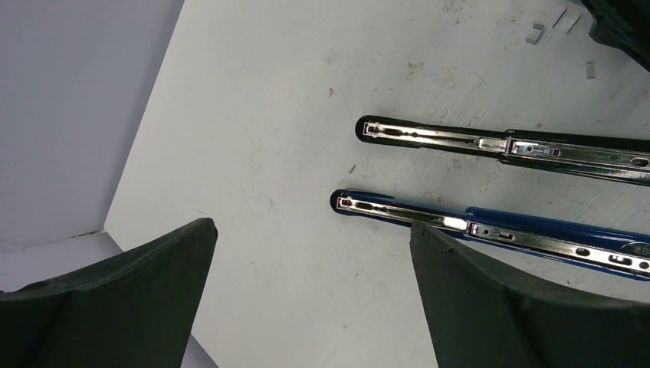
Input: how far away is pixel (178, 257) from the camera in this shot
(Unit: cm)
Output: Pixel (178, 257) lies at roughly 11.2cm from the camera.
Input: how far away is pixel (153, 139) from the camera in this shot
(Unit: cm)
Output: Pixel (153, 139) lies at roughly 54.1cm from the camera.
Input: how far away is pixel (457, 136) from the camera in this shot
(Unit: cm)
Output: Pixel (457, 136) lies at roughly 30.1cm from the camera.
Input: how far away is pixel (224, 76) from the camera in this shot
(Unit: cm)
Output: Pixel (224, 76) lies at roughly 45.8cm from the camera.
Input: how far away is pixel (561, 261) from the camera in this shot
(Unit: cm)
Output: Pixel (561, 261) lies at roughly 29.4cm from the camera.
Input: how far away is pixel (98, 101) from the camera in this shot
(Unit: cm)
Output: Pixel (98, 101) lies at roughly 48.3cm from the camera.
